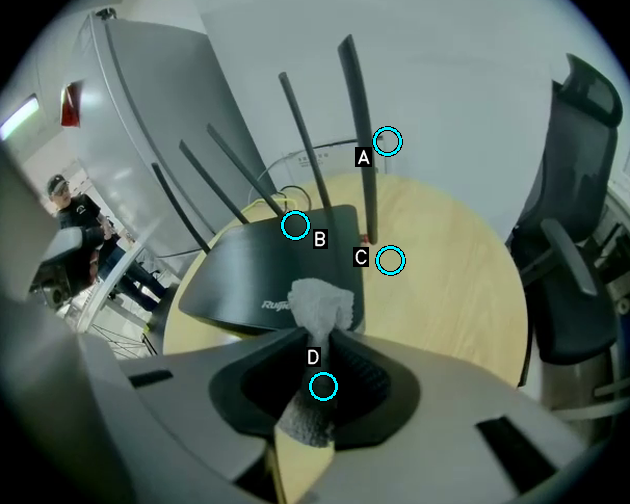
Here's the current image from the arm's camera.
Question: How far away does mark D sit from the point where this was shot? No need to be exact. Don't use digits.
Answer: Ninety-four millimetres.

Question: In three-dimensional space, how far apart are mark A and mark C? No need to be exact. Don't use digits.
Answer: Three hundred fifty-nine millimetres.

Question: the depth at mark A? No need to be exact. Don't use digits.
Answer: Three hundred forty millimetres.

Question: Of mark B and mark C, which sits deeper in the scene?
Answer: Mark B.

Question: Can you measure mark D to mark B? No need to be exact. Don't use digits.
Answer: One hundred ninety millimetres.

